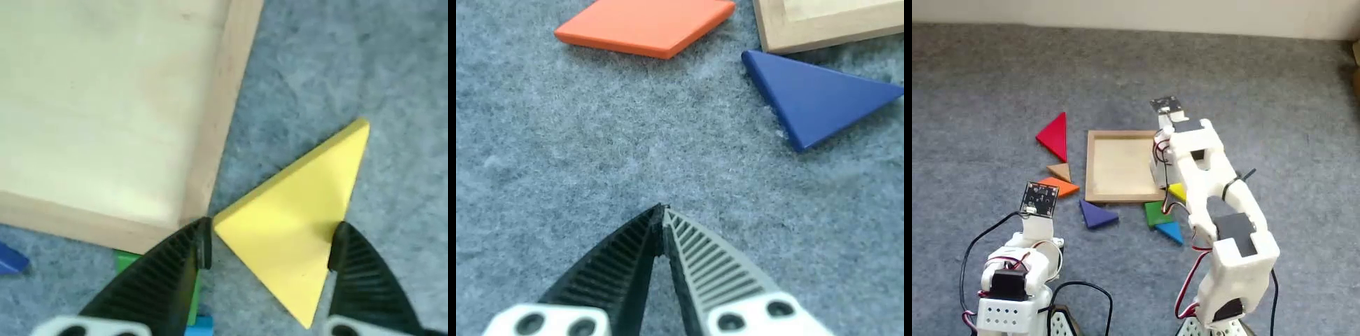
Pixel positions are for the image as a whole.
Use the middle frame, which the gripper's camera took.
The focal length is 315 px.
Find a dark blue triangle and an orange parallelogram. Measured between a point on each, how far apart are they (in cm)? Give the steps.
Dark blue triangle: at (819, 98), depth ≈ 12.0 cm
Orange parallelogram: at (645, 25), depth ≈ 12.6 cm
Offset in the image plane ≈ 7.3 cm
Depth offset = 12.6 - 12.0 = 0.6 cm
Straight-line distance = √(offset in the image plane² + depth offset²) = √(7.3² + 0.6²) = 7.3 cm
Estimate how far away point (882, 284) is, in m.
0.122
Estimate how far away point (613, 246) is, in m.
0.103
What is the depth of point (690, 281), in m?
0.086
